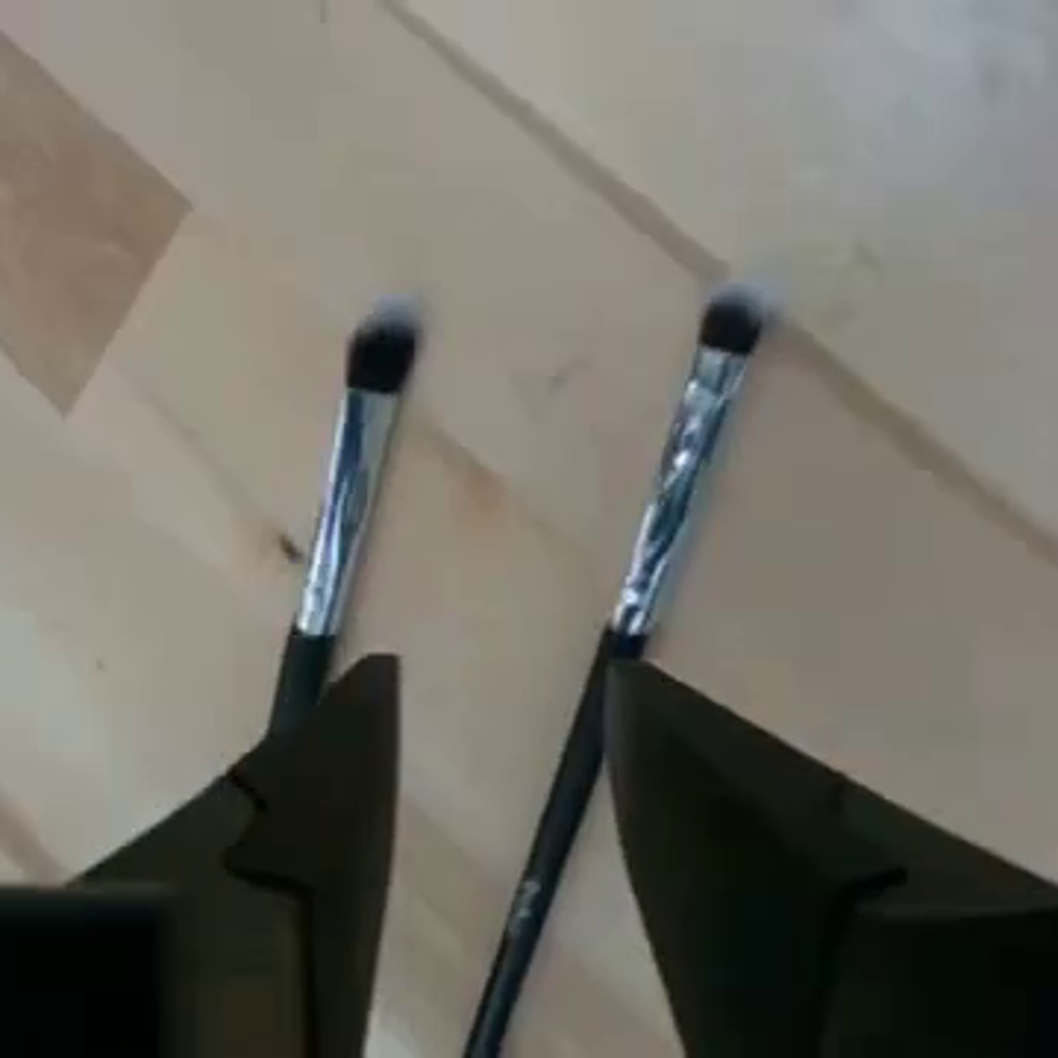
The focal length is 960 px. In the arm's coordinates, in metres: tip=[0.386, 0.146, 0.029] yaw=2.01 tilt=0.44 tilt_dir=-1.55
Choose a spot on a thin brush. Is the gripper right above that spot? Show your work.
Thin brush: at (739, 310)
Spot straight below the gripper: (584, 616)
Error right in the picture ≈ 0.020 m
Error up in the picture ≈ 0.045 m
Picture right, in the arm's axes = (cos(yaw), sin(yaw)) = (cos(2.01), sin(2.01)) = (-0.425, 0.905)
Picture up, in the arm's axes = (-sin(yaw), cos(yaw)) = (-0.905, -0.425)
Move = error right × picture right + error up × picture up = 0.020 × (-0.425, 0.905) + 0.045 × (-0.905, -0.425) = (-0.049, -0.001) m
Goal = tip + move = (0.386, 0.146) + (-0.049, -0.001) = (0.337, 0.145) m
Distance to move = √((-0.049)² + (-0.001)²) = 0.049 m
Lined up (within 0.02 m)? 0.049 ≥ 0.02, so no
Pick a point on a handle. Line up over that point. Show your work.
Handle: at (568, 797)
Spot straight below the gripper: (584, 616)
Error right in the picture ≈ 0.000 m
Error up in the picture ≈ -0.029 m
Picture right, in the arm's axes = (cos(yaw), sin(yaw)) = (cos(2.01), sin(2.01)) = (-0.425, 0.905)
Picture up, in the arm's axes = (-sin(yaw), cos(yaw)) = (-0.905, -0.425)
Move = error right × picture right + error up × picture up = 0.000 × (-0.425, 0.905) + (-0.029) × (-0.905, -0.425) = (0.026, 0.012) m
Goal = tip + move = (0.386, 0.146) + (0.026, 0.012) = (0.412, 0.158) m
Distance to move = √(0.026² + 0.012²) = 0.029 m
Lined up to begin with (within 0.02 m)? 0.029 ≥ 0.02, so no
